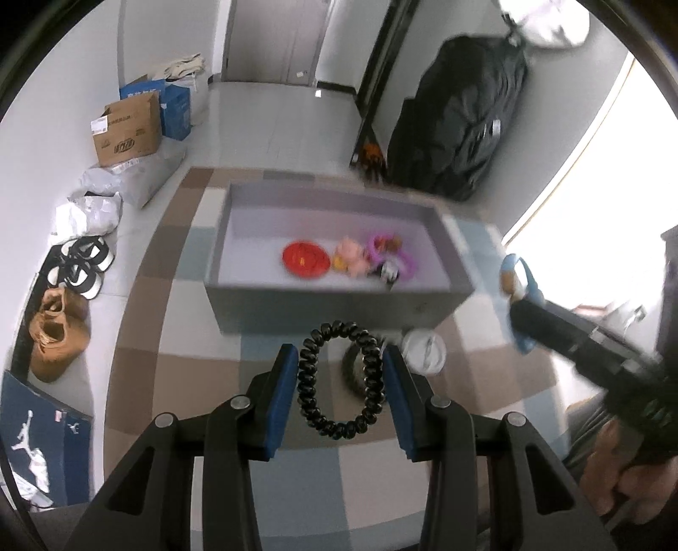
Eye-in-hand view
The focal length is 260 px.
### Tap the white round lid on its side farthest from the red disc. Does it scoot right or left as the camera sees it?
left

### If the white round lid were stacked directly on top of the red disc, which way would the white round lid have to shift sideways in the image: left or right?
left

